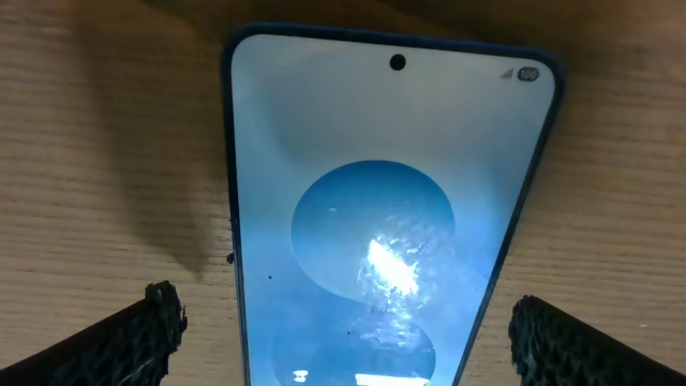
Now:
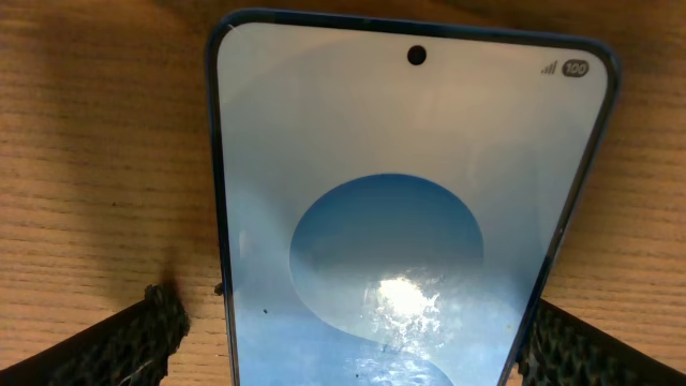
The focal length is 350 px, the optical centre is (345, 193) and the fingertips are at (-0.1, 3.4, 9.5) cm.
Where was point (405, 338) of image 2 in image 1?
[389, 300]
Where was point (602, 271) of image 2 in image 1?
[557, 243]
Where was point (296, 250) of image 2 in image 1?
[296, 224]
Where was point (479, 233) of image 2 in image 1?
[450, 210]
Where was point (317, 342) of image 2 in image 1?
[314, 304]
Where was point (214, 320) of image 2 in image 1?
[224, 286]
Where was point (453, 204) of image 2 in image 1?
[429, 185]
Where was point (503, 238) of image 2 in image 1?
[470, 214]
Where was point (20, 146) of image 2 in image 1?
[56, 136]
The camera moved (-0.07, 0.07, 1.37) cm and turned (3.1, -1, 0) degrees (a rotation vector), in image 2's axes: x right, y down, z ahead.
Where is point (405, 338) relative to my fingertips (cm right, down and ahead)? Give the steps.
Match in image 1: (389, 300)
Lens distortion: small
Corrected for the turn = (389, 300) rotated by (-3.1, 1, 0) degrees = (396, 321)
Disparity in y = 321 - 338 = -17 px
Pixels from centre = 321 - 193 = 128 px
Depth = (focal length * move down - pixels from centre * move ahead) / disparity = (350 * 0.07 - 128 * 1.37) / (-17) = (24.5 - 175.36) / (-17) = -150.86 / (-17) = 8.9 cm
Right of the camera = (x - centre x) * depth / focal length = (405 - 345) * 8.9 / 350 = 1.5 cm
Down from the camera = (y - centre y) * depth / focal length = (338 - 193) * 8.9 / 350 = 3.7 cm
Offset = (right, down, depth) - fingertips = (1.5, 3.7, 8.9) - (-0.1, 3.4, 9.5) = (1.6, 0.3, -0.6) cm
Would the fingertips close on that exact spot? yes
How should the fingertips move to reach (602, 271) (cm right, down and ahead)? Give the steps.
Match in image 1: (557, 243)
Lens distortion: small
Corrected for the turn = (557, 243) rotated by (-3.1, 1, 0) degrees = (567, 263)
Disparity in x = 567 - 602 = -35 px
Pixels from centre = 567 - 345 = 222 px
Depth = (focal length * move right - pixels from centre * move ahead) / disparity = (350 * (-0.07) - 222 * 1.37) / (-35) = (-24.5 - 304.14) / (-35) = -328.64 / (-35) = 9.4 cm
Right of the camera = (x - centre x) * depth / focal length = (602 - 345) * 9.4 / 350 = 6.9 cm
Down from the camera = (y - centre y) * depth / focal length = (271 - 193) * 9.4 / 350 = 2.1 cm
Offset = (right, down, depth) - fingertips = (6.9, 2.1, 9.4) - (-0.1, 3.4, 9.5) = (7.0, -1.3, -0.1) cm
Would the fingertips close on that exact spot? no
